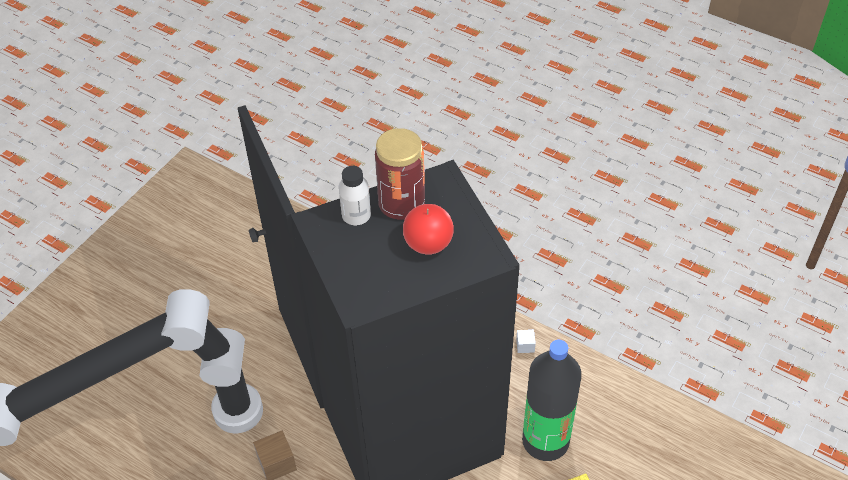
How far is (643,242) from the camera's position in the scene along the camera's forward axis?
11.205ft

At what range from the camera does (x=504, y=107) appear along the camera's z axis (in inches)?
149.51

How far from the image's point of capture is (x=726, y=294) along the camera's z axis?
3.29 metres

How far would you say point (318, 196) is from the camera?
140.04 inches

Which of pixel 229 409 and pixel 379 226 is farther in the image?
pixel 229 409

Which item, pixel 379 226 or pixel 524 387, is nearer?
pixel 379 226

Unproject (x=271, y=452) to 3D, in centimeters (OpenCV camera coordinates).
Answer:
(-27.3, 38.0, 196.9)

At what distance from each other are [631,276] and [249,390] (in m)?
1.59

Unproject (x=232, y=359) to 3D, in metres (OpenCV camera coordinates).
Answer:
(-0.331, 0.206, 1.902)

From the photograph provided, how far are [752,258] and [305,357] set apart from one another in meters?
1.81

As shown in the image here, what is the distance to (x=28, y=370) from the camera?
2154 mm

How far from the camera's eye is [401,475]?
1901 mm

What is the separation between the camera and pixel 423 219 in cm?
154.6

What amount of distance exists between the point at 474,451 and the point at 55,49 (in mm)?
2741

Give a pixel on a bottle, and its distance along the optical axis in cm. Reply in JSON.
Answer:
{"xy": [551, 402], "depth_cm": 185.0}

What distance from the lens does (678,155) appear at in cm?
364.3

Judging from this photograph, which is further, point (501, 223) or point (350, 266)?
point (501, 223)

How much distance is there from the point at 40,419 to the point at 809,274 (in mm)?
2274
